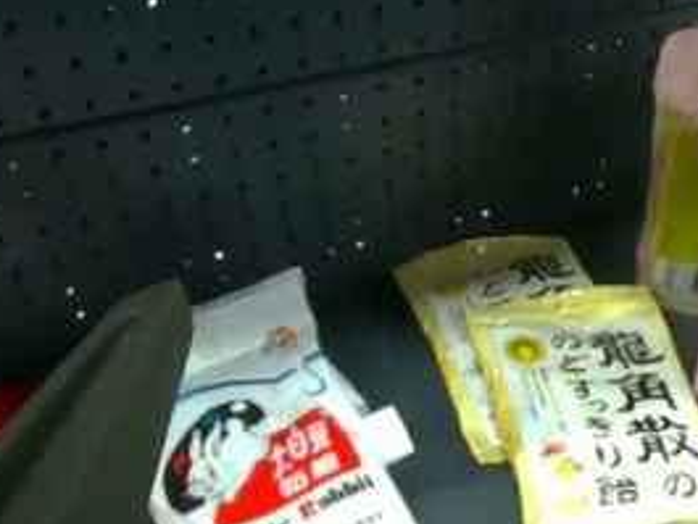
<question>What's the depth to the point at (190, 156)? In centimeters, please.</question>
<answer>Roughly 56.0 centimeters.</answer>
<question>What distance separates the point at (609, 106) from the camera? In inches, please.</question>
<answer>It's 24.6 inches away.</answer>
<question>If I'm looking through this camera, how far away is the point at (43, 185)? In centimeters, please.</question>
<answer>Its depth is about 54.6 centimeters.</answer>
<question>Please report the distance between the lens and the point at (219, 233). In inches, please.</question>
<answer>Estimated at 23.5 inches.</answer>
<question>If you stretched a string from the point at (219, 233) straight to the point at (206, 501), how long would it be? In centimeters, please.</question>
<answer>About 19.7 centimeters.</answer>
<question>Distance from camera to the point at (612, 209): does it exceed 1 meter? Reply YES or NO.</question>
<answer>NO</answer>
